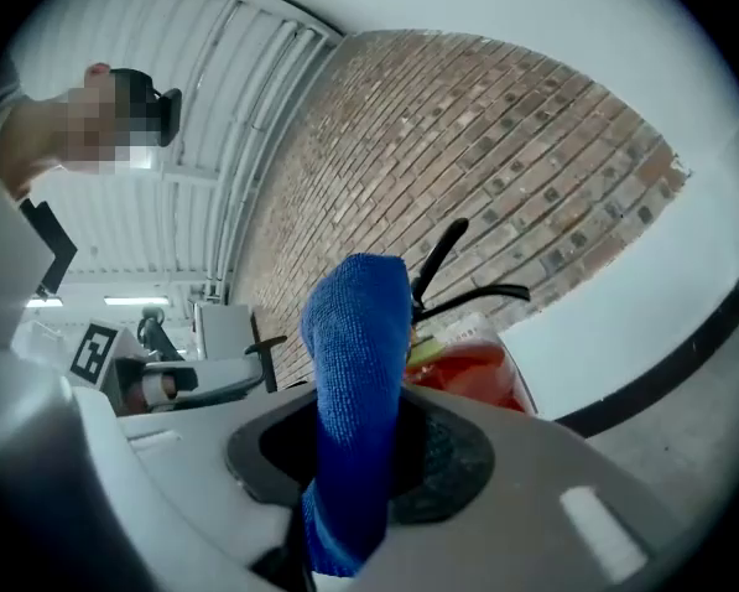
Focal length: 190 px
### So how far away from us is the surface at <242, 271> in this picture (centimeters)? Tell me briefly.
Close to 209.7cm.

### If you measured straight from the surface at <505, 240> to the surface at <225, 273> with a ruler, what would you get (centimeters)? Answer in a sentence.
I'd say 311.8cm.

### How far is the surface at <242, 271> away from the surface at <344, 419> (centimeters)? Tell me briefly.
Around 263.0cm.

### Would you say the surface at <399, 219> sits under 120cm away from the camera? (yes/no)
yes

